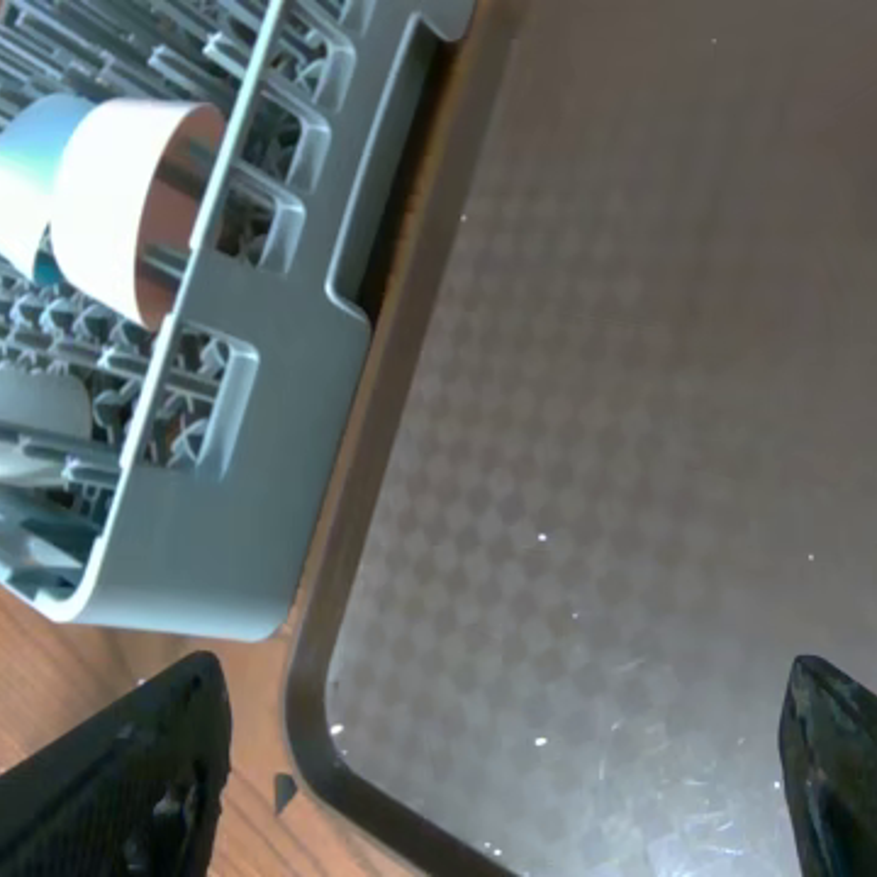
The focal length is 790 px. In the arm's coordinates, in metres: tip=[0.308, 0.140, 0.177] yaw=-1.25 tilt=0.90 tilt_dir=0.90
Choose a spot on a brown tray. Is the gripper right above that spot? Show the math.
Brown tray: at (819, 344)
Spot straight below the gripper: (841, 694)
Offset right in the picture ≈ 0.006 m, ignoring height (the point only appears left of the landing spot because of the viewpoint)
Offset up in the picture ≈ 0.113 m
Picture right, in the arm's axes = (cos(yaw), sin(yaw)) = (cos(-1.25), sin(-1.25)) = (0.315, -0.949)
Picture up, in the arm's axes = (-sin(yaw), cos(yaw)) = (0.949, 0.315)
Move = offset right × picture right + offset up × picture up = 0.006 × (0.315, -0.949) + 0.113 × (0.949, 0.315) = (0.109, 0.030) m
Target = tip + move = (0.308, 0.140) + (0.109, 0.030) = (0.417, 0.170) m
Length of the move = √(0.109² + 0.030²) = 0.113 m
Lined up (within 0.02 m)? 0.113 ≥ 0.02, so no
